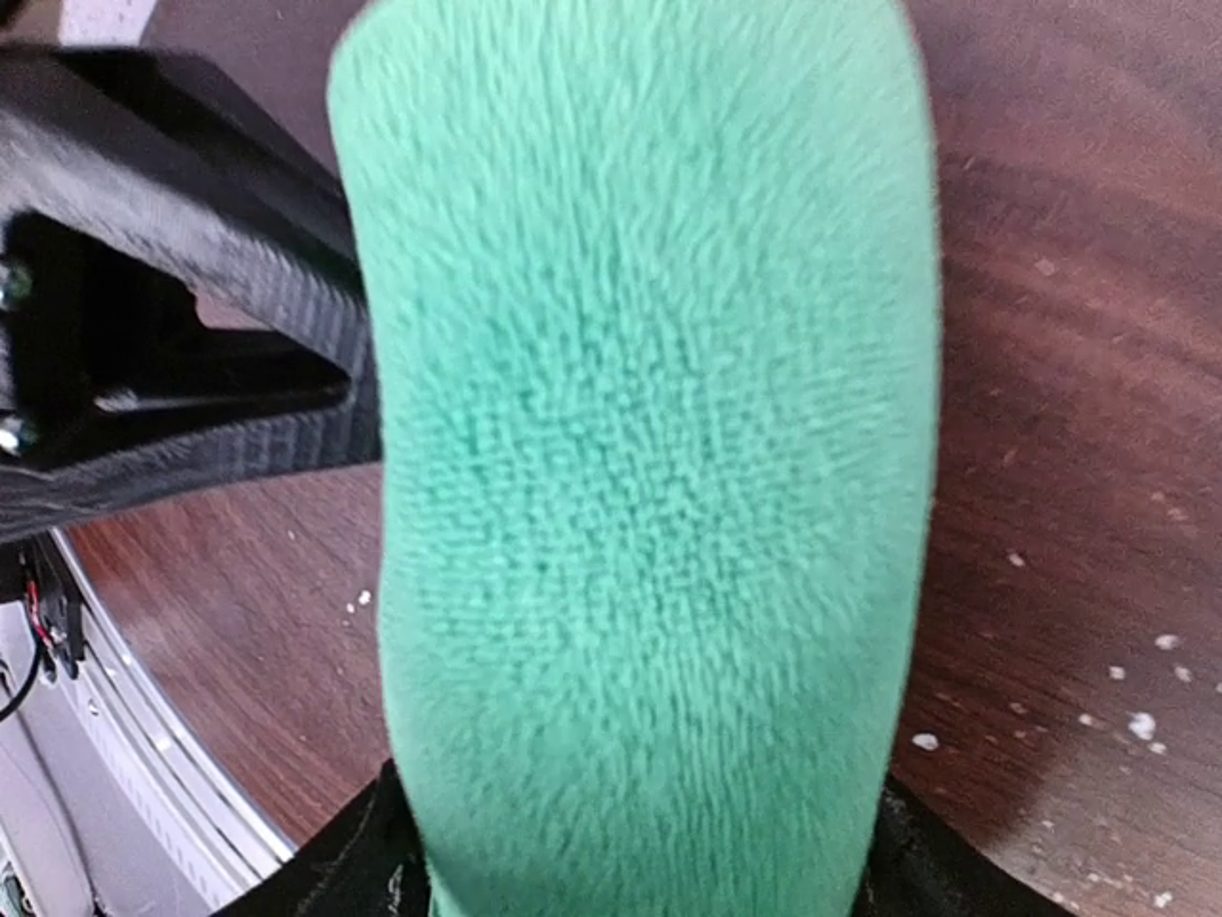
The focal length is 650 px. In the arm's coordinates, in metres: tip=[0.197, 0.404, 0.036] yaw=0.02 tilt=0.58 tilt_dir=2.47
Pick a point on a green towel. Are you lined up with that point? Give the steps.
Green towel: pixel (646, 228)
Where the gripper would land: (631, 801)
Error right in the image ≈ 0.018 m
Error up in the image ≈ 0.076 m
Image right, in the arm's axes = (cos(yaw), sin(yaw)) = (cos(0.02), sin(0.02)) = (1.000, 0.020)
Image up, in the arm's axes = (-sin(yaw), cos(yaw)) = (-0.020, 1.000)
Move = error right × image right + error up × image up = 0.018 × (1.000, 0.020) + 0.076 × (-0.020, 1.000) = (0.016, 0.076) m
Target = tip + move = (0.197, 0.404) + (0.016, 0.076) = (0.213, 0.480) m
Length of the move = √(0.016² + 0.076²) = 0.078 m
Lined up (within 0.02 m)? 0.078 ≥ 0.02, so no
